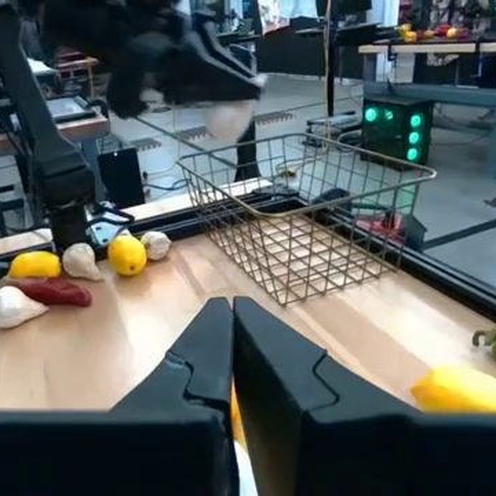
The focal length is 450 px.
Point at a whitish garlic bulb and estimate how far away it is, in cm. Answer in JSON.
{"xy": [77, 259], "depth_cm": 62.0}
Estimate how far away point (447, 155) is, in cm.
365.6
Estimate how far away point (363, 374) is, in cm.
39.6
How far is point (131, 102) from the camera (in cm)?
34.8
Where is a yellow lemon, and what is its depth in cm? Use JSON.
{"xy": [126, 252], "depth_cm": 60.5}
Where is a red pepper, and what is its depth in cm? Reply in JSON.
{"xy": [53, 291], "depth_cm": 56.1}
